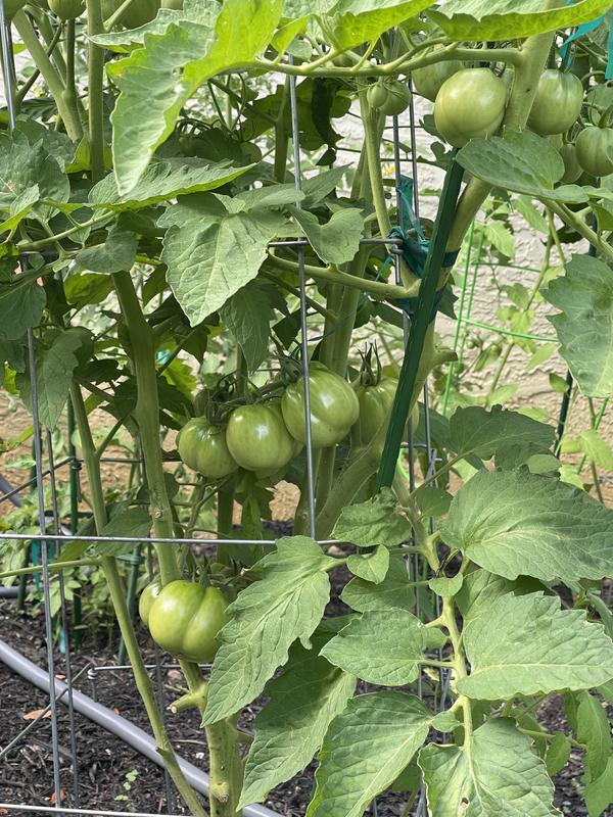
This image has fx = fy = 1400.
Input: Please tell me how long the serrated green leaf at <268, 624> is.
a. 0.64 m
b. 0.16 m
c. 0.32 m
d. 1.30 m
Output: b
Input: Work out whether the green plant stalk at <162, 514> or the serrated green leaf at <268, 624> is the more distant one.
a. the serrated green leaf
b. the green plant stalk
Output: b
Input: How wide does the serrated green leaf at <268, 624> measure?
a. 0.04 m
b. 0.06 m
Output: b
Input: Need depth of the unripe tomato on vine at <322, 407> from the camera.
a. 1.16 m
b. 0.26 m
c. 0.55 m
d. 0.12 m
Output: a
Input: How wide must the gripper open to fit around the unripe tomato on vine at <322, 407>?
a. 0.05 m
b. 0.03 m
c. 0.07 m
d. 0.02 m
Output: c
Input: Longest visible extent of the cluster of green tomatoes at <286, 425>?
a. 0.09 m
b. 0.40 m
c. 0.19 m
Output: c
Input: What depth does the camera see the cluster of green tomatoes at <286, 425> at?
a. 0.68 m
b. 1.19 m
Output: b
